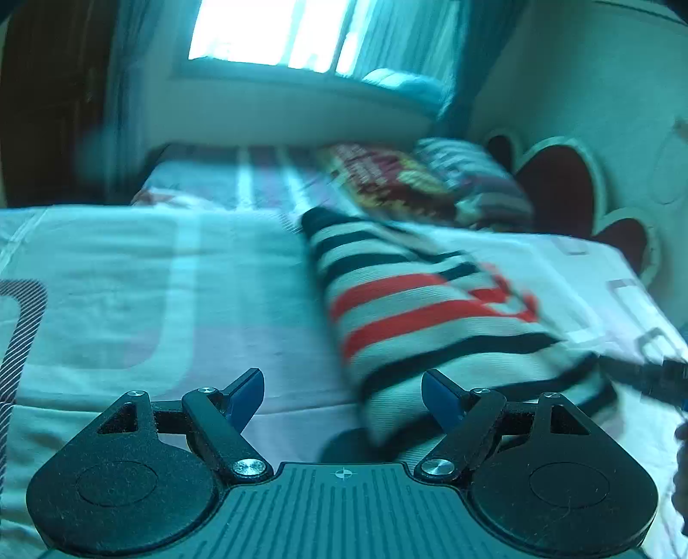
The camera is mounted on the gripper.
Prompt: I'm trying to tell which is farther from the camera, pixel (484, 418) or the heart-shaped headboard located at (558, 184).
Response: I think the heart-shaped headboard located at (558, 184).

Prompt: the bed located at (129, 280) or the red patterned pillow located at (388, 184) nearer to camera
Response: That's the bed.

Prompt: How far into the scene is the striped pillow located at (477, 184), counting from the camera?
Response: Looks like 132.6 centimeters.

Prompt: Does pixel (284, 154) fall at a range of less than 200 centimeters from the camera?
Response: Yep

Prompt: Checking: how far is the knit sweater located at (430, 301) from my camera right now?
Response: It's roughly 21.9 centimeters from the lens.

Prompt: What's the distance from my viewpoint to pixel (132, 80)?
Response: It's about 95.8 centimeters away.

